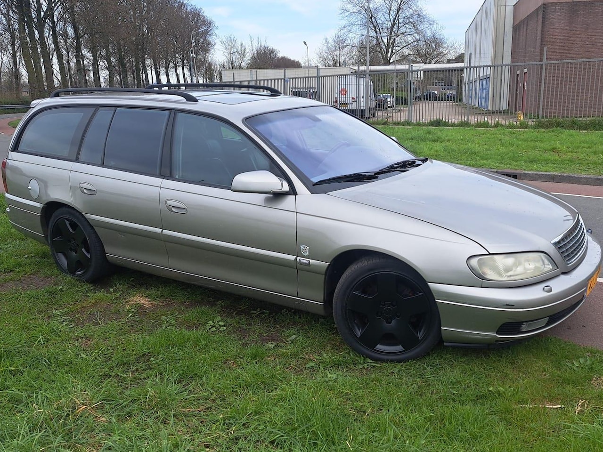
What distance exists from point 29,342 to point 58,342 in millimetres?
173

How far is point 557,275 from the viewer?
3119mm

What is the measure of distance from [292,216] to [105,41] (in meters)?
41.2

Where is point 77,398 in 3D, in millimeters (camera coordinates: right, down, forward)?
(-1161, 897, 3046)

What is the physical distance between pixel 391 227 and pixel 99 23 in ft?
131

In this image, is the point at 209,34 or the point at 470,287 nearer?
the point at 470,287

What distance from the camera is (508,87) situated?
19336 millimetres

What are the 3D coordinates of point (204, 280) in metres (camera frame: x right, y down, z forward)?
(-0.69, 0.39, 4.14)

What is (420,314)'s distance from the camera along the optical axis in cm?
321

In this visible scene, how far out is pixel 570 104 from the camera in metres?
16.7

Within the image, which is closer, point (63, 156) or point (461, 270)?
point (461, 270)

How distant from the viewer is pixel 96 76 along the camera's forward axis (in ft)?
145

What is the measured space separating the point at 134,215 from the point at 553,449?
126 inches

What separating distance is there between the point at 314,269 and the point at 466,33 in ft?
197

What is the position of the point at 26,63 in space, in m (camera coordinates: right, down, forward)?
(-17.22, -10.17, 36.95)

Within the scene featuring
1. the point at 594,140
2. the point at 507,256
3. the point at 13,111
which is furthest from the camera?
the point at 13,111

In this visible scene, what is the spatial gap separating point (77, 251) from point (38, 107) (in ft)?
4.80

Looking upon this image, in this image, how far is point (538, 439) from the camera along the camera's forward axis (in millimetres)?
2495

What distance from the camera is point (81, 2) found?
3687 centimetres

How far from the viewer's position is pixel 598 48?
76.5 feet

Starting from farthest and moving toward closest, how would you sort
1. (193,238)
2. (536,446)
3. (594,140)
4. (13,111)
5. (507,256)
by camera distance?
(13,111) → (594,140) → (193,238) → (507,256) → (536,446)

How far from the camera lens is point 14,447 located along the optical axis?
105 inches
